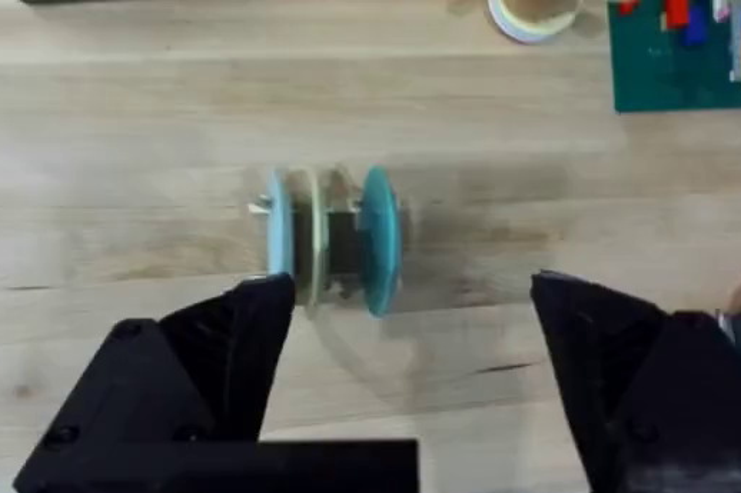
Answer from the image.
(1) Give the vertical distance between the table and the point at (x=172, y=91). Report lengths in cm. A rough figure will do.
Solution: Approximately 0 cm.
